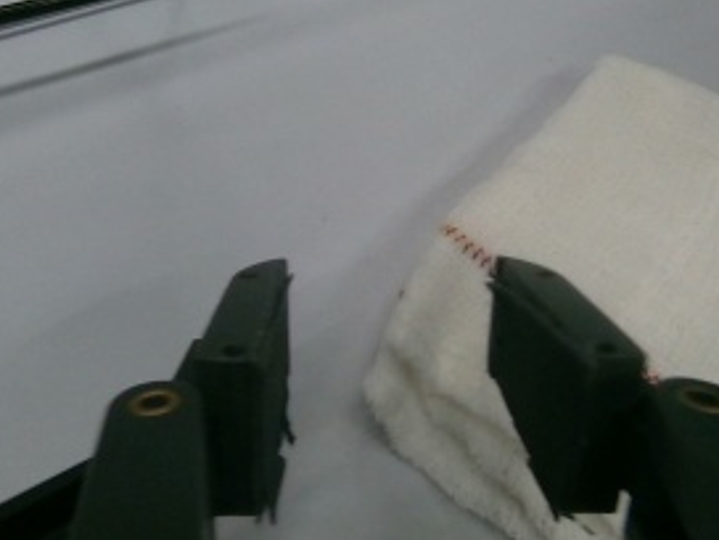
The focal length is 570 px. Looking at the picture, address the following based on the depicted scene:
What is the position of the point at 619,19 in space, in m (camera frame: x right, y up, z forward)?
(0.100, 0.096, 0.225)

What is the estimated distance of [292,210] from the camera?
14.7 centimetres

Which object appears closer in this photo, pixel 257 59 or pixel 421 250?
pixel 421 250

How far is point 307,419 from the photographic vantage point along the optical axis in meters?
0.12

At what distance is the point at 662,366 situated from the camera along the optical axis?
12.1 centimetres

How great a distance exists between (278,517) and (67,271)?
7.1 cm

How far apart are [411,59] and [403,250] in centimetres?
7.4

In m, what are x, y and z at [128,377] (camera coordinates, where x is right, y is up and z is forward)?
(-0.048, -0.022, 0.117)

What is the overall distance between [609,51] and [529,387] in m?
0.17

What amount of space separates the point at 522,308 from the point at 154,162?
4.03 inches

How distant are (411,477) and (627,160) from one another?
4.35 inches

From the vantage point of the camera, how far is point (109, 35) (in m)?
0.16

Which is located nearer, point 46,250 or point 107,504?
point 107,504

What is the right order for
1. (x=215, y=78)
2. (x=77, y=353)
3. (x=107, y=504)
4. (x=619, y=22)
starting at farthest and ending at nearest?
1. (x=619, y=22)
2. (x=215, y=78)
3. (x=77, y=353)
4. (x=107, y=504)

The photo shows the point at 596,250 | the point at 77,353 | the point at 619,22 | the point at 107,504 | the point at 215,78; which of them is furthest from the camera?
the point at 619,22

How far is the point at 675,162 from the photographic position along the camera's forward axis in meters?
0.17

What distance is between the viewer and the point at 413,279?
0.461 ft

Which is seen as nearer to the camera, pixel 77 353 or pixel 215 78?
pixel 77 353

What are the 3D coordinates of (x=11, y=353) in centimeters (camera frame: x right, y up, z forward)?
(-7.2, -1.7, 11.4)

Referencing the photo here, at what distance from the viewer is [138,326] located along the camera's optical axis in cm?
12.3

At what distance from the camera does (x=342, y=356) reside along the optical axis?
131mm

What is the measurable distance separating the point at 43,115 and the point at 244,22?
0.07 m

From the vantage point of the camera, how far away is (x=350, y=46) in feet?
0.60
